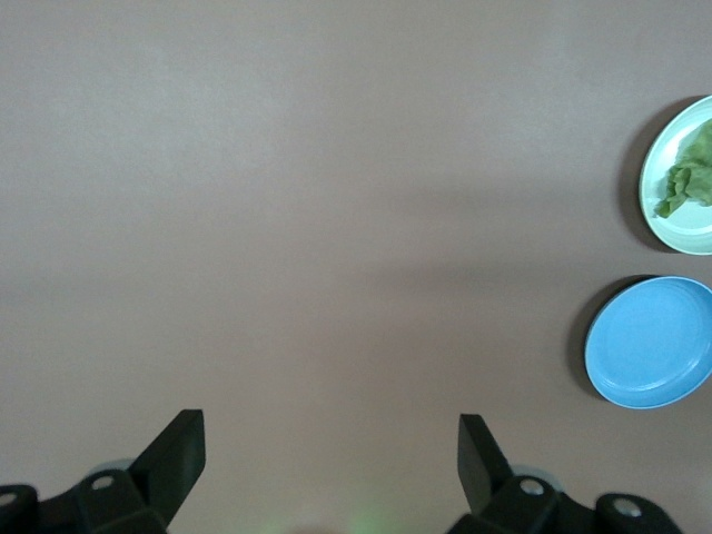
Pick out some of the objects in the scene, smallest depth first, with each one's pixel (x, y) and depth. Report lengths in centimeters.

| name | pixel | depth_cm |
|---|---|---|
| light green plate | [689, 229] | 56.1 |
| blue plate | [650, 346] | 60.7 |

